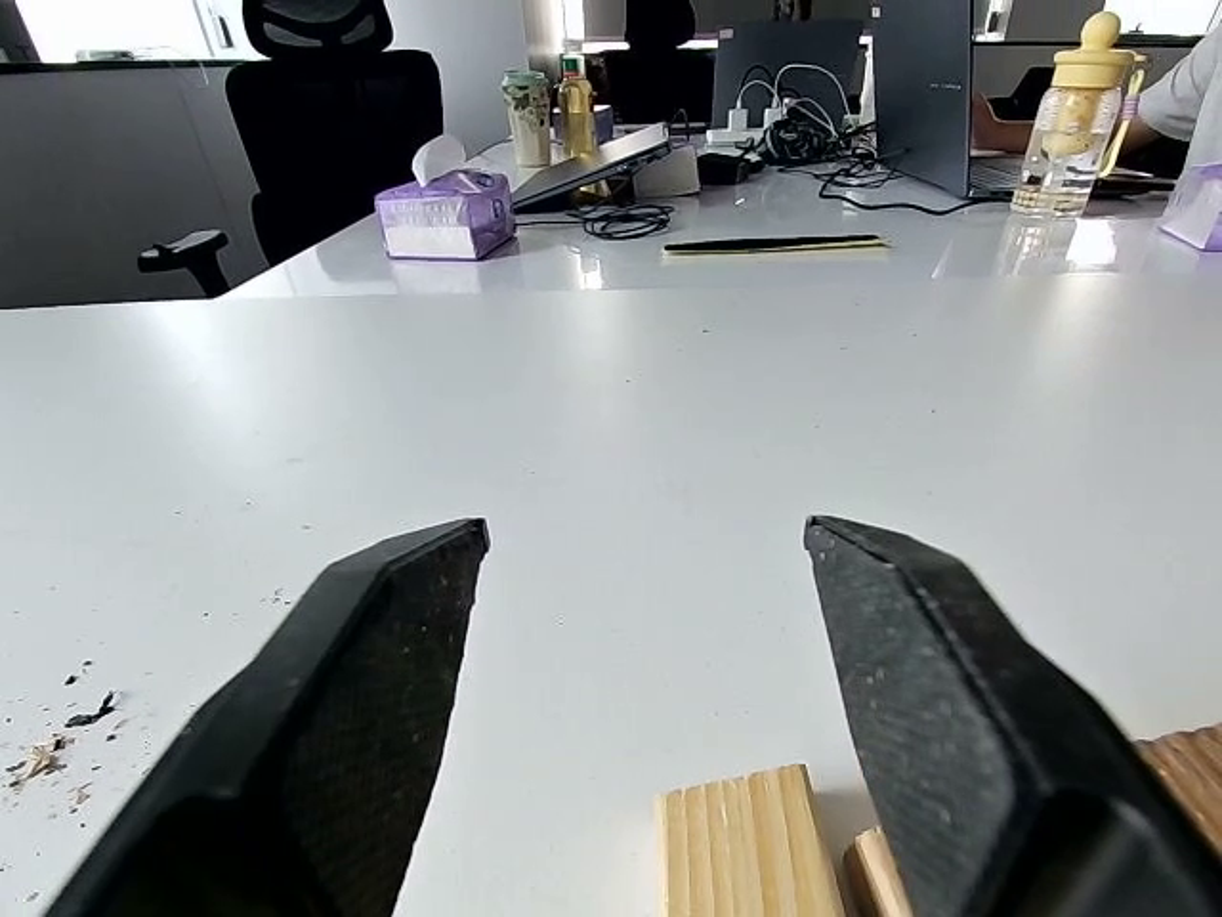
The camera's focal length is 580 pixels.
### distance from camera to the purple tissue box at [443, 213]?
0.607 m

